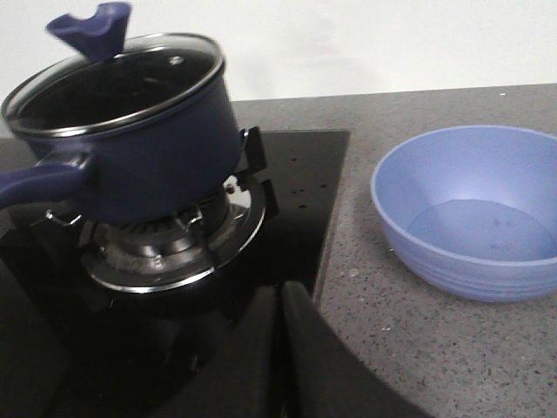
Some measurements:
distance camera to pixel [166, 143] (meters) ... 0.290
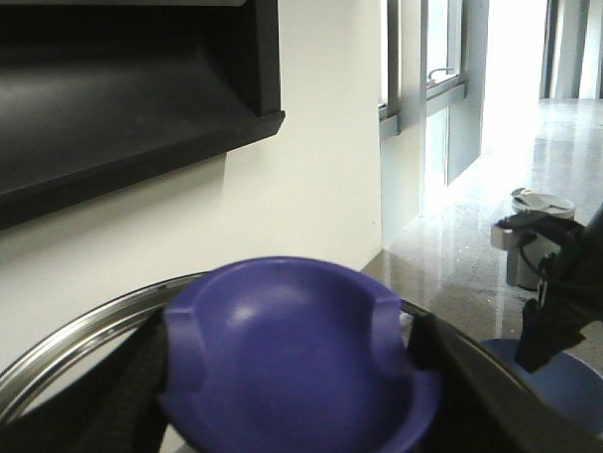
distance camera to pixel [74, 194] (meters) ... 0.302
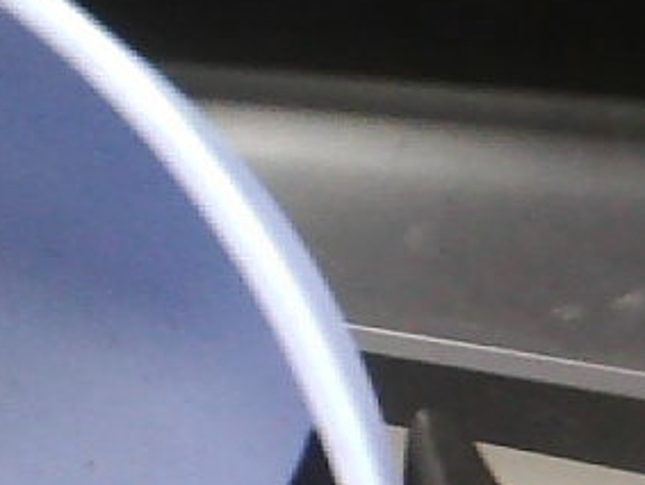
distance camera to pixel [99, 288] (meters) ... 0.152
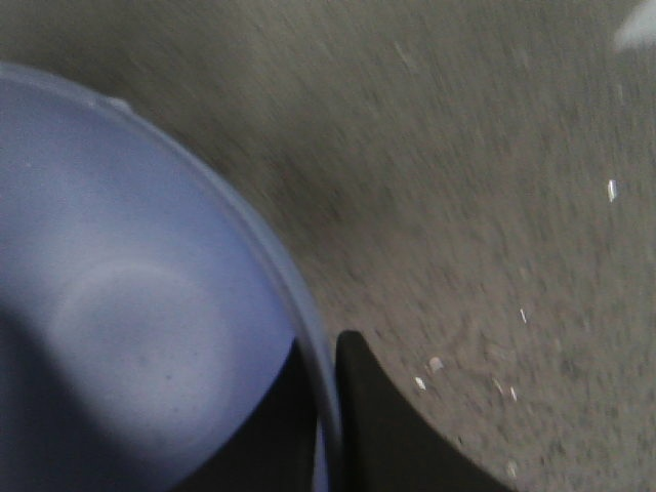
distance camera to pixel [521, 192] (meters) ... 0.264
